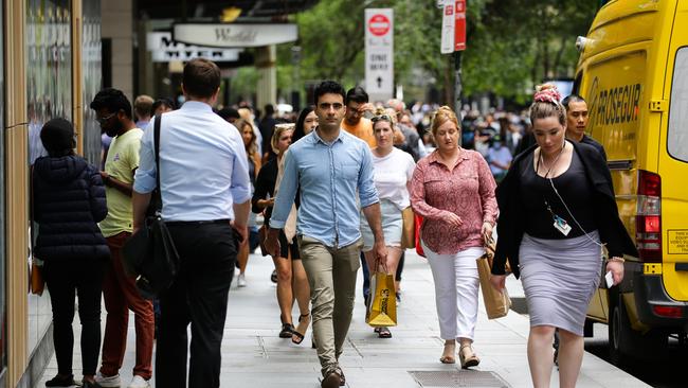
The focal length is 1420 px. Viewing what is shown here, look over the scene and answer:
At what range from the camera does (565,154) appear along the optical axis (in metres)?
7.60

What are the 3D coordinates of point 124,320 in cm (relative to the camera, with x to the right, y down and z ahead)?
(-138, 79, 892)

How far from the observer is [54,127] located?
835 centimetres

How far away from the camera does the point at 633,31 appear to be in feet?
31.5

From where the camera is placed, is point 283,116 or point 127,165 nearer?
point 127,165

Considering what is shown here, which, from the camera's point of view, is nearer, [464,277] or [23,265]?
[23,265]

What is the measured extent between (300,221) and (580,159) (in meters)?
2.20

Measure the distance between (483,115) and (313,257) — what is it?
6573 centimetres

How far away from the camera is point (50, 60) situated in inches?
391

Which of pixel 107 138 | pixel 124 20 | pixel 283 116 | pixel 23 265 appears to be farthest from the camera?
pixel 283 116

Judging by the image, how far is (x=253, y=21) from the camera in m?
21.2

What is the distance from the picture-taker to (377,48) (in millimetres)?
21578

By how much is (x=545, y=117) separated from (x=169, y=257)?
2.13 metres

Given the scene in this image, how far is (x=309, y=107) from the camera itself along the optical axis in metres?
11.5

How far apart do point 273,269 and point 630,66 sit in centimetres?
809

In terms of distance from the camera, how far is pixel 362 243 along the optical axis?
934 centimetres

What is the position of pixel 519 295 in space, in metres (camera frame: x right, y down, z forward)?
(1.89, 1.09, 15.36)

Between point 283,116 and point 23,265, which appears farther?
point 283,116

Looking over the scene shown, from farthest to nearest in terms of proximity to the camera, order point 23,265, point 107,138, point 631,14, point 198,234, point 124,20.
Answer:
1. point 124,20
2. point 107,138
3. point 631,14
4. point 23,265
5. point 198,234

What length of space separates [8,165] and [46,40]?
213 centimetres

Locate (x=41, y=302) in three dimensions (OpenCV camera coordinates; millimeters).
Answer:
(-1996, 716, 9406)

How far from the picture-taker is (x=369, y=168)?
30.2 feet

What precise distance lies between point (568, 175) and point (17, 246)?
3077 mm
